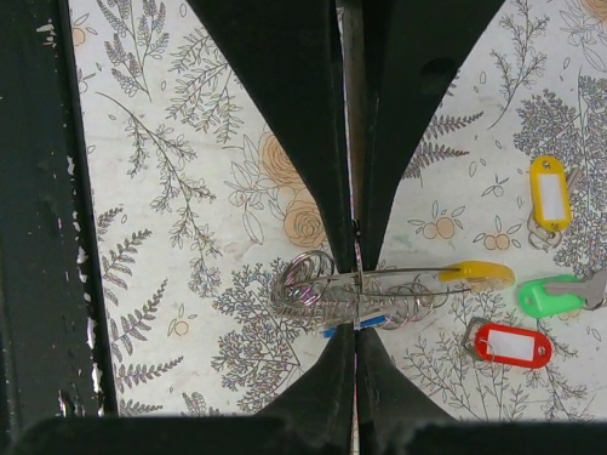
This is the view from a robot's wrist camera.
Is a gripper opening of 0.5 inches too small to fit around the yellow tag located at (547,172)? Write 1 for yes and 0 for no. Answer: 1
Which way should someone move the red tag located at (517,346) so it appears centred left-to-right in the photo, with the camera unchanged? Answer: Left.
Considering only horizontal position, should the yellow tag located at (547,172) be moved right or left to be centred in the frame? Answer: Left.
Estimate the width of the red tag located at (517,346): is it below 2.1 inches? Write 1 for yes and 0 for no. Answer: 1
